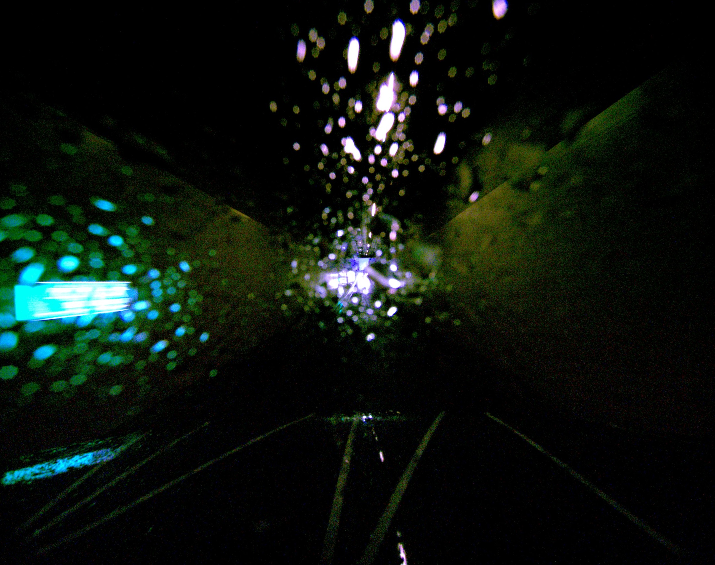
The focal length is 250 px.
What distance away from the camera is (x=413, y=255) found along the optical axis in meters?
11.3

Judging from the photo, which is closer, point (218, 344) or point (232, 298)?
point (218, 344)

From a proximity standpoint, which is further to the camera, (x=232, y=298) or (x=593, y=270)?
(x=232, y=298)

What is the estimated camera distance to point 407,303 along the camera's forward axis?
42.7ft

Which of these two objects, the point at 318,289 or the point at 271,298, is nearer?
the point at 271,298

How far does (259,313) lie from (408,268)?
8322 mm

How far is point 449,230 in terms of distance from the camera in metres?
6.59

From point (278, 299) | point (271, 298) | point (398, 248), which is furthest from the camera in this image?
point (398, 248)

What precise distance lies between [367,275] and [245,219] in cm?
6129

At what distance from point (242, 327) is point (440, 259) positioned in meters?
5.46

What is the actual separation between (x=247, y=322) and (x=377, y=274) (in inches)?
1533

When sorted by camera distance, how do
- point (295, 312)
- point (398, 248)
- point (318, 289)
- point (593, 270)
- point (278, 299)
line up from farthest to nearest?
point (398, 248) → point (318, 289) → point (295, 312) → point (278, 299) → point (593, 270)

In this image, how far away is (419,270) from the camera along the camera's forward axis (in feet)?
33.1

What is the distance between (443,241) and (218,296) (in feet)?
18.5

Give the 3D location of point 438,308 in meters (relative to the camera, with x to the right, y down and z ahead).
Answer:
(2.37, 0.68, 7.51)

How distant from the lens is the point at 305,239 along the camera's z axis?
1140 cm

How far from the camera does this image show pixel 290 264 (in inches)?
345

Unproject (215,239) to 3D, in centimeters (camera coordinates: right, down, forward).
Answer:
(-254, -82, 446)

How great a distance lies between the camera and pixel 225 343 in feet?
15.5

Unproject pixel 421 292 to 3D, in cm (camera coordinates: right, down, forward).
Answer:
(244, 26, 981)

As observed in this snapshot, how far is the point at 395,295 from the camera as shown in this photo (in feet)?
60.9

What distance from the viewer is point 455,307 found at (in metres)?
6.07

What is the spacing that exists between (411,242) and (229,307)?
886 cm
